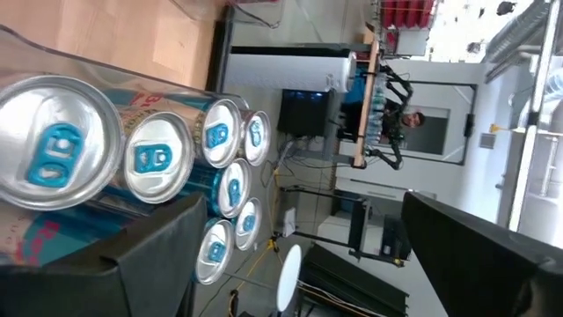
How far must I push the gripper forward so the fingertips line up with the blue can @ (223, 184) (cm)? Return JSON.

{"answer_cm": 11.3}

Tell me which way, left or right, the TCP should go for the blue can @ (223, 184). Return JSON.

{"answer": "left"}

